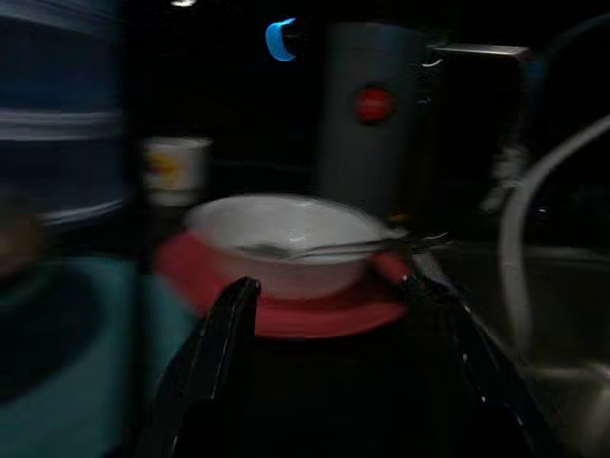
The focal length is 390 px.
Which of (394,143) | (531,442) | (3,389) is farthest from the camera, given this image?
(394,143)

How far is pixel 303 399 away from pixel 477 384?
168 millimetres

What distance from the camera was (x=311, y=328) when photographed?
267mm

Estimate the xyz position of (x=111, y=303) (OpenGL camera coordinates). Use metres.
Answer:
(-0.139, -0.054, -0.269)

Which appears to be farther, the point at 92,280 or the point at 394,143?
the point at 394,143

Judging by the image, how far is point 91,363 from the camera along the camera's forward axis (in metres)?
0.217

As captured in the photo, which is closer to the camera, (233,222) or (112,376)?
(112,376)

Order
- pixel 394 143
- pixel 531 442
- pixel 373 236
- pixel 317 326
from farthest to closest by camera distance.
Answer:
1. pixel 394 143
2. pixel 373 236
3. pixel 317 326
4. pixel 531 442

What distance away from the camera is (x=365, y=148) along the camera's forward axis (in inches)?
18.04

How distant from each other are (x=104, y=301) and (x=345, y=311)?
17.3 centimetres

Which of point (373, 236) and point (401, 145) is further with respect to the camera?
point (401, 145)

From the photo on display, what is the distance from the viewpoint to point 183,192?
19.61 inches

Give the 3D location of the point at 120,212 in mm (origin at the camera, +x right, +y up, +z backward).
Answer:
(-227, 17, -465)

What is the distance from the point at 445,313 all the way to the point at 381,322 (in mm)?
199

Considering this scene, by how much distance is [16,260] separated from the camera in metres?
0.200

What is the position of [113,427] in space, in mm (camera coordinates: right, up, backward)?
(-91, -93, -178)

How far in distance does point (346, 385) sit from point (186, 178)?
355 millimetres

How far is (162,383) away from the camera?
0.071 m

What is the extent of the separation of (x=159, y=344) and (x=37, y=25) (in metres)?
0.318

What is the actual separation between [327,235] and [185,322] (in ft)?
0.529

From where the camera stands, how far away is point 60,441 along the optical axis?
170 millimetres

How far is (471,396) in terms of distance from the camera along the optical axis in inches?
2.73

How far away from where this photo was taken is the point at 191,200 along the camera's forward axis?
1.672 ft
